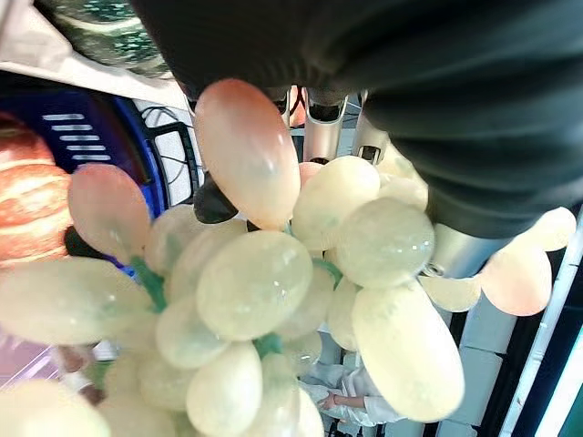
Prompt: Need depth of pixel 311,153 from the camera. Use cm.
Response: about 15.2 cm

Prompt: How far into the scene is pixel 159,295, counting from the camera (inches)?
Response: about 3.1 in

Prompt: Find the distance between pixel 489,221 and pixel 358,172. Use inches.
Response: about 1.8 in

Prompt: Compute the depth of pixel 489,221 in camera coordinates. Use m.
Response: about 0.072 m

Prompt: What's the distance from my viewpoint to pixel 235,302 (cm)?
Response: about 8.4 cm

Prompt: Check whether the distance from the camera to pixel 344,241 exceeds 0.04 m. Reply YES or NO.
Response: YES

